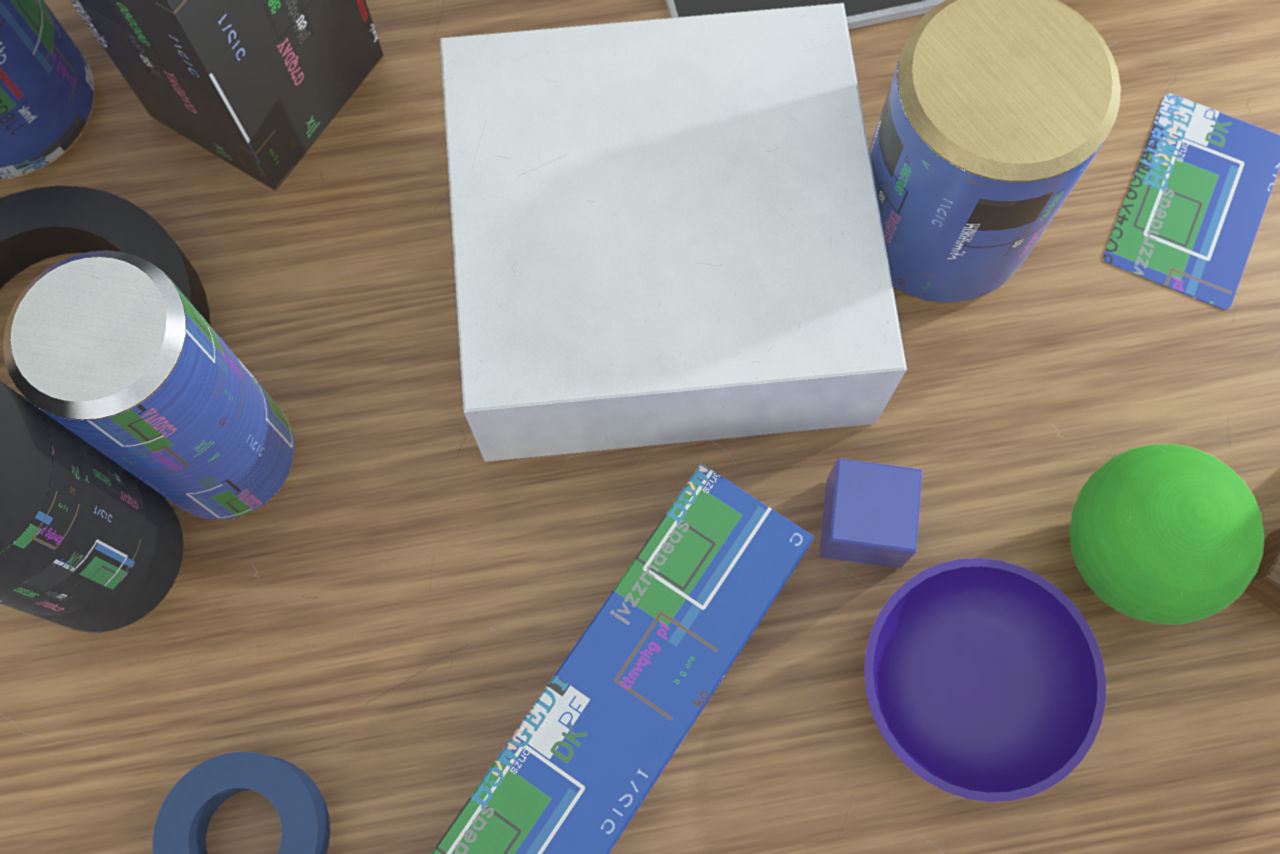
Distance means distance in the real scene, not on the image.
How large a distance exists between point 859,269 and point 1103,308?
12.7 cm

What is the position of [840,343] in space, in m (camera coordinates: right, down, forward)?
(0.070, -0.029, 0.449)

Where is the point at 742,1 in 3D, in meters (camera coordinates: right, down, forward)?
(0.044, -0.183, 0.555)

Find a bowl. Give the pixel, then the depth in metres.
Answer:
(985, 680), 0.473 metres

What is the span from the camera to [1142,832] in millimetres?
461

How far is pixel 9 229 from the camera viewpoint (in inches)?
19.91

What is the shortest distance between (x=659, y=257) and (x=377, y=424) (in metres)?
0.134

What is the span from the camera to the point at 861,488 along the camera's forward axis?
18.39 inches

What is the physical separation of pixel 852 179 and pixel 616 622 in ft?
0.590

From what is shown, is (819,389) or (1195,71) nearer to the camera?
(819,389)

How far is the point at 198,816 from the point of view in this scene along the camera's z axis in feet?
1.473

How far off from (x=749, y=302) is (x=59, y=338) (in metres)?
0.222

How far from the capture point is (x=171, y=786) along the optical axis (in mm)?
466

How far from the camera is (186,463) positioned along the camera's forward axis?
42.5 centimetres

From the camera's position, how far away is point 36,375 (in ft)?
1.217

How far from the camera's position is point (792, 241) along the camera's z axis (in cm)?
46.1

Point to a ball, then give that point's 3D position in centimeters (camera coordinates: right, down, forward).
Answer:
(1166, 534), at (17.5, 3.6, 43.1)

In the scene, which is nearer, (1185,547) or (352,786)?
(1185,547)

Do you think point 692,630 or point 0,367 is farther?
point 0,367
